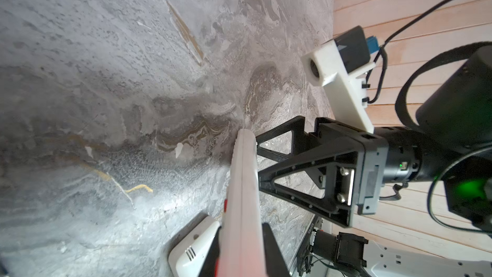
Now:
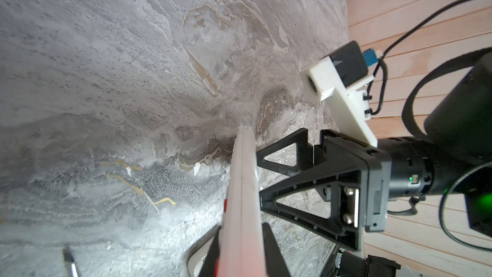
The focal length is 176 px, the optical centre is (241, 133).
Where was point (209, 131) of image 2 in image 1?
[193, 106]
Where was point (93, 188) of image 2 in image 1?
[34, 173]
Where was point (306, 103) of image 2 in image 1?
[293, 85]
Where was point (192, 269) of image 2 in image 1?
[173, 263]
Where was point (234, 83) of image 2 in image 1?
[223, 52]
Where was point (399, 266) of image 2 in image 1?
[367, 241]
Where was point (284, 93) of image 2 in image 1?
[274, 71]
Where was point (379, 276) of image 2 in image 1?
[348, 250]
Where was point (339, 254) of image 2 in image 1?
[313, 232]
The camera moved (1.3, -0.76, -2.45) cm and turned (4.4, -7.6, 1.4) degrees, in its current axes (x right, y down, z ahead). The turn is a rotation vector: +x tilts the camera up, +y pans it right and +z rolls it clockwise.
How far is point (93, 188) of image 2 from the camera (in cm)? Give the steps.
Same point in image 1: (34, 173)
Lens distortion: small
Without the rotation = (34, 173) rotated by (-4.4, 7.6, -1.4) degrees = (80, 186)
Shift in x = 80 - 93 = -13 px
Pixels from centre = 80 - 241 = -161 px
Depth = (focal length * move right - pixels from centre * move ahead) / shift = (176 * 1.3 - (-161) * (-2.45)) / (-13) = (228.8 - 394.45) / (-13) = -165.65 / (-13) = 12.7 cm
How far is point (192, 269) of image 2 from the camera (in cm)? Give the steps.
Same point in image 1: (173, 263)
Lens distortion: small, but non-square pixels can throw off triangulation
Depth by eye ≈ 17.6 cm
